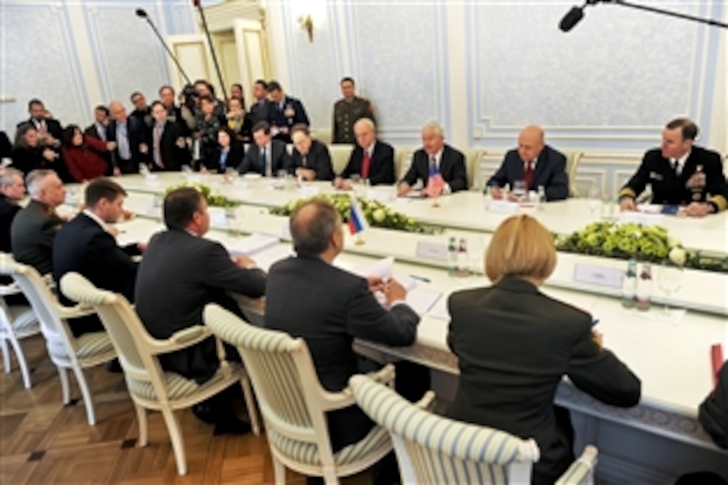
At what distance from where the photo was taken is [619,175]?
459 cm

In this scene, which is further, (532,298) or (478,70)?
(478,70)

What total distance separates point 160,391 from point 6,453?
109cm

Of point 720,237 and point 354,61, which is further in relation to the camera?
point 354,61

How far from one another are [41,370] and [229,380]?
180 centimetres

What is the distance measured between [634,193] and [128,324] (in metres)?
2.91

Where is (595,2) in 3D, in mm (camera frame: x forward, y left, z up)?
(2322, -994, 1030)

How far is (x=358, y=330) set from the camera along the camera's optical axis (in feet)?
5.26

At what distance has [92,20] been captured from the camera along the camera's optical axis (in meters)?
7.73

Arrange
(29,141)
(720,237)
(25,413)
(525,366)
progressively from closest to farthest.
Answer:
(525,366)
(720,237)
(25,413)
(29,141)

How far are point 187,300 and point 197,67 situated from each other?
6711mm

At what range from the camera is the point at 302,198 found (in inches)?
142

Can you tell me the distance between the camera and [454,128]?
5.47 metres

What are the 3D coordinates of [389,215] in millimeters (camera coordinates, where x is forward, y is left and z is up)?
(2832, -131, 143)

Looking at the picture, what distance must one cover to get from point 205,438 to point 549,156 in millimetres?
2612

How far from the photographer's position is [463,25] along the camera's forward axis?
16.8 ft

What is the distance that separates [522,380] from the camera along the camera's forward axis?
1.22 metres

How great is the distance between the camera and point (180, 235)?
2.15 m

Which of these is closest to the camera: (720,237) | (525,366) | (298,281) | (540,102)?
(525,366)

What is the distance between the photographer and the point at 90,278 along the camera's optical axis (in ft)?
8.23

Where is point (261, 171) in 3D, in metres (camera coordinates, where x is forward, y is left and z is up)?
(5.09, 0.96, 0.67)

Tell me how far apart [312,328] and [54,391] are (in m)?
2.24

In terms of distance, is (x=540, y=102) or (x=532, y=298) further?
(x=540, y=102)
